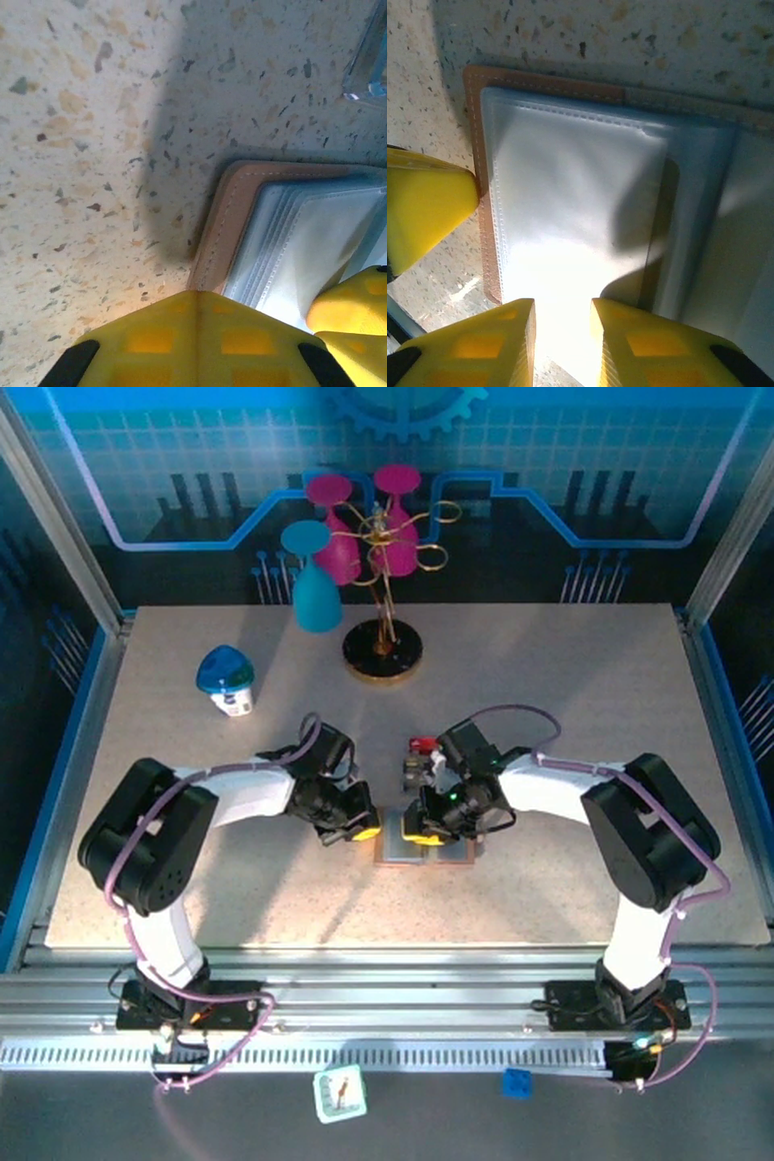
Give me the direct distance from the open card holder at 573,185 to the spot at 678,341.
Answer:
Close to 4.2 cm.
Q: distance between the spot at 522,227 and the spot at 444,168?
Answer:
~3.4 cm
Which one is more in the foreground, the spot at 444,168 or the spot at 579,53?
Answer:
The spot at 579,53, I think.
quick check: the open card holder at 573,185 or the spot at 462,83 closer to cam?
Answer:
Should be the open card holder at 573,185.
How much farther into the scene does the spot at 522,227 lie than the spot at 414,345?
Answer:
3.9 cm farther.
